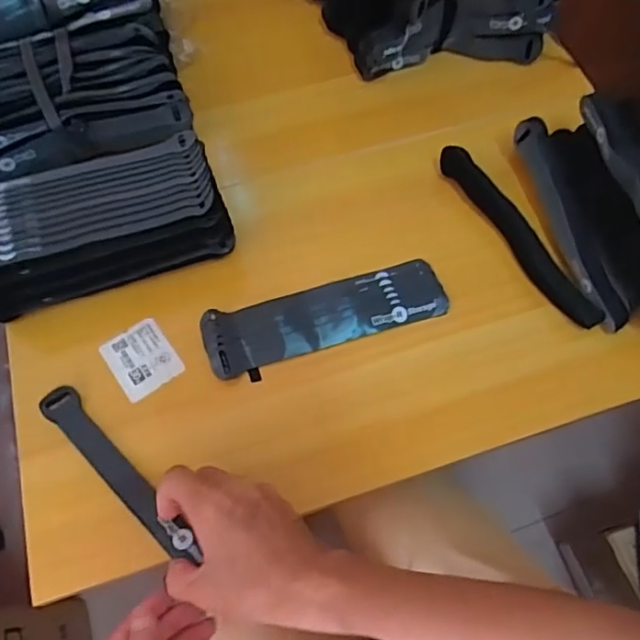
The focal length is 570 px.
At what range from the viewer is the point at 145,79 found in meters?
0.481

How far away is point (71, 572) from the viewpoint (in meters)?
0.400

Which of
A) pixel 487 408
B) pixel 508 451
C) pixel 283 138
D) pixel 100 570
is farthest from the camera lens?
pixel 508 451

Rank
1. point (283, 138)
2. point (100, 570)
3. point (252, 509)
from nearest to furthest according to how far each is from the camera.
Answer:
point (252, 509)
point (100, 570)
point (283, 138)

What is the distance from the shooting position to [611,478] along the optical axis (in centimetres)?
88.8

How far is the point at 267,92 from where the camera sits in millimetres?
583

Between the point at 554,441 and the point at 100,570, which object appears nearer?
the point at 100,570

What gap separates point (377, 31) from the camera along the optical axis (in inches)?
21.09

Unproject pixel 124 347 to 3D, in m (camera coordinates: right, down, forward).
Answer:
(-0.159, 0.022, 0.460)

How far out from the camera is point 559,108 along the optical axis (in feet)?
1.836

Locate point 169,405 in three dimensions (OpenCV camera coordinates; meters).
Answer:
(-0.116, 0.066, 0.438)

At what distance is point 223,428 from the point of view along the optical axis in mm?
434

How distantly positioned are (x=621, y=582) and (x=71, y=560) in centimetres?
62.9

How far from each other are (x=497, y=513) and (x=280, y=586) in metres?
0.642

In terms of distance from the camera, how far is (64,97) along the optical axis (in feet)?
1.538

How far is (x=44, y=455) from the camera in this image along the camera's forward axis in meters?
0.427

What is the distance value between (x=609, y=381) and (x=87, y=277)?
1.424ft

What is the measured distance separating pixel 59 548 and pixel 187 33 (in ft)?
1.705

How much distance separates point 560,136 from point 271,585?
439 mm

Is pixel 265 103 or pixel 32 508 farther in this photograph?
pixel 265 103

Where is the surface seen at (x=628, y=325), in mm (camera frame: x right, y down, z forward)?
(251, 4, 460)

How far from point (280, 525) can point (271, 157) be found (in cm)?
36.7

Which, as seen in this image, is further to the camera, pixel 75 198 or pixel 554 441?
pixel 554 441
